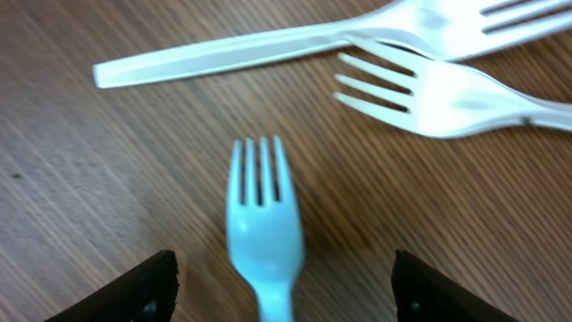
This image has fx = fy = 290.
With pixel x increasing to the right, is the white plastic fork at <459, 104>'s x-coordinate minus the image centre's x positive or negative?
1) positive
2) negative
1
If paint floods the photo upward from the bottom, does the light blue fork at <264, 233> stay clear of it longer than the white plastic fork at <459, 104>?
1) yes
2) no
2
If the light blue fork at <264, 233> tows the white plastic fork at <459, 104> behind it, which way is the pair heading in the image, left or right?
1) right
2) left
2
